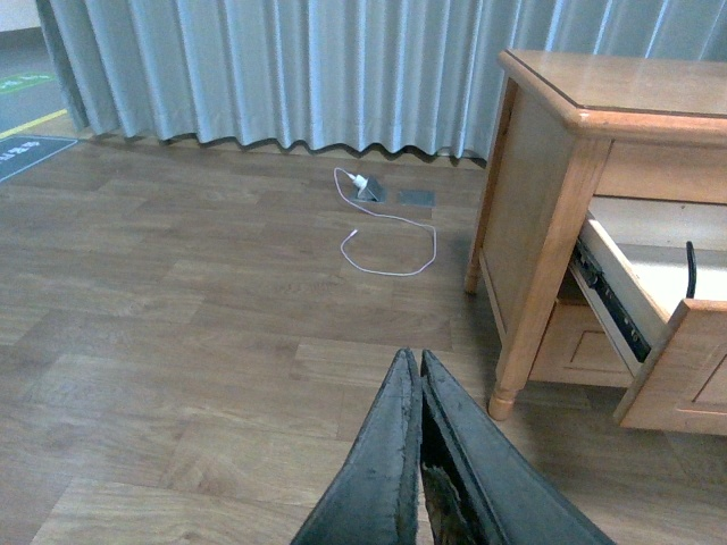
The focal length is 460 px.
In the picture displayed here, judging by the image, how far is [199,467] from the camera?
0.665 m

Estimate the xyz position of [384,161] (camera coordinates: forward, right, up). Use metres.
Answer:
(1.739, 0.083, 0.450)

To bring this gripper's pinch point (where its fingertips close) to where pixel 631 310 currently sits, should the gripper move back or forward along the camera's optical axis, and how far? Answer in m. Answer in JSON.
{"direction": "forward", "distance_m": 0.322}

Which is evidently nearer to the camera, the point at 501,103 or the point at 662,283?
the point at 662,283

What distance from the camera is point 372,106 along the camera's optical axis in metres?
1.669

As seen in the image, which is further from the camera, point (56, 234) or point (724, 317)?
point (56, 234)

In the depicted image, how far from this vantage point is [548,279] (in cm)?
56.7

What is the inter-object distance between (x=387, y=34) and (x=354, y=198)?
579mm

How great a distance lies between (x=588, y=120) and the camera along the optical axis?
0.442m

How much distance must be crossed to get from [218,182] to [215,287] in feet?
2.009

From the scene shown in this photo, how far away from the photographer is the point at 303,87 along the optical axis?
5.354ft

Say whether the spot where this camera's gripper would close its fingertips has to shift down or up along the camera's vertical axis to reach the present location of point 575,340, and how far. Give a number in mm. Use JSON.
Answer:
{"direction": "down", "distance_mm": 63}

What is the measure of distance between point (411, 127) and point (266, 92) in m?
0.554

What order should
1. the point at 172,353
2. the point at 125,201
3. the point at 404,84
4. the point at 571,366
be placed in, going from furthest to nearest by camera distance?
the point at 404,84
the point at 125,201
the point at 172,353
the point at 571,366

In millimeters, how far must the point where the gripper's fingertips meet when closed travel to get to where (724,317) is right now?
352

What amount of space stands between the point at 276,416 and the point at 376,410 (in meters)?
0.718

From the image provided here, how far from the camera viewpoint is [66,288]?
1010 millimetres

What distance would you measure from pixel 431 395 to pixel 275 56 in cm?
169.9

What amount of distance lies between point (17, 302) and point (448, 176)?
4.335 feet

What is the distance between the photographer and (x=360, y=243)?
1.227 meters

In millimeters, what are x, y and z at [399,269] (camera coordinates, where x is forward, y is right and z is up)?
(1128, 90, 24)

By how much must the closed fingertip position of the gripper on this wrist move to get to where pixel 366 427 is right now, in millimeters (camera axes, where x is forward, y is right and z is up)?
(-28, -8, -3)

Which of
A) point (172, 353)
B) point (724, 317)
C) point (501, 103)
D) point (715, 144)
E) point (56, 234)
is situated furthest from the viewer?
point (56, 234)

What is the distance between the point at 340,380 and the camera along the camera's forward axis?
82.1 cm

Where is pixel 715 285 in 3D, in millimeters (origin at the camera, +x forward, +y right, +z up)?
(557, 437, -8)

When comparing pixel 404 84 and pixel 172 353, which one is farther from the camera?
pixel 404 84

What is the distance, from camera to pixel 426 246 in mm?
1223
